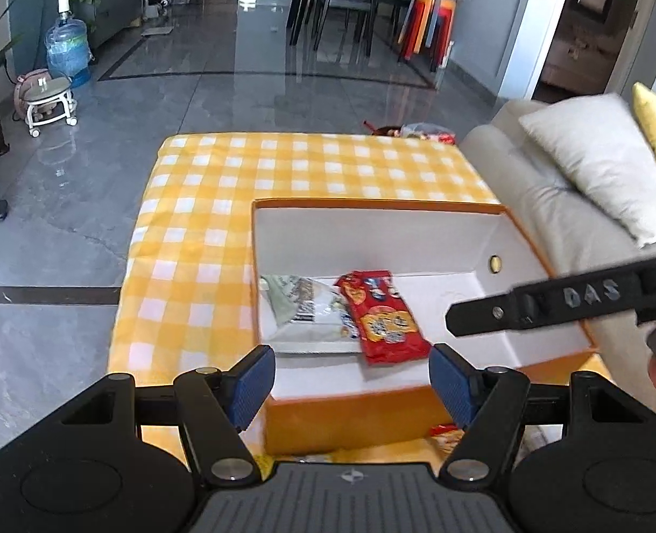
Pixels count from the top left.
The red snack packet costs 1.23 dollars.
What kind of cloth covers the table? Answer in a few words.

A yellow and white checked tablecloth

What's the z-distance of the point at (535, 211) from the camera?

About 0.757 meters.

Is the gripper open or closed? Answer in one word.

Open

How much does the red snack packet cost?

The red snack packet costs 1.23 dollars.

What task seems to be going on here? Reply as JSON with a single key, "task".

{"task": "moving snack packets into or out of a box"}

